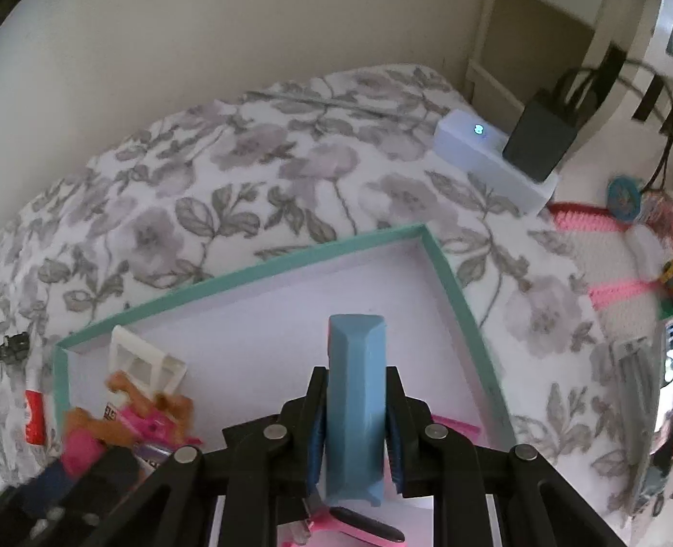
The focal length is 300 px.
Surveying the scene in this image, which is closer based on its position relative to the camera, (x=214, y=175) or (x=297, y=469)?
(x=297, y=469)

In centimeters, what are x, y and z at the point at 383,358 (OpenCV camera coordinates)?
(1.6, 2.8, 9.5)

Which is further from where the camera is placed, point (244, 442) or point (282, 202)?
point (282, 202)

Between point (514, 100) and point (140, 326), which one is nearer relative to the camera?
point (140, 326)

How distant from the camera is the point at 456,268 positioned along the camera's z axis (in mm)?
194

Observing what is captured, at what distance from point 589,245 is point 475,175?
0.457ft

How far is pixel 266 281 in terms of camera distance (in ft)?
0.587

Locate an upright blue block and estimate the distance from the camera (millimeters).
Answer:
(357, 392), 86 millimeters

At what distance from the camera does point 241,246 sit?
209mm

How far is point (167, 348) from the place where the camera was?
6.83 inches

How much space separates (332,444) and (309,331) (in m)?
0.095

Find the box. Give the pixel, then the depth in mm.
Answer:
(458,298), 157 mm

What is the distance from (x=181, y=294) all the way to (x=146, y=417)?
0.079m

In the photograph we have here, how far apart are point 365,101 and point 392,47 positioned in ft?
0.506

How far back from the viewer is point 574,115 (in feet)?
0.454

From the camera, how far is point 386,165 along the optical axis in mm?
237

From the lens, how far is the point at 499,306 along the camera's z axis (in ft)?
0.590

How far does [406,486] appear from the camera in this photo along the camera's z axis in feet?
0.204

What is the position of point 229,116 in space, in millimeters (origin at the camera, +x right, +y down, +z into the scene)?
(-121, -178, 285)
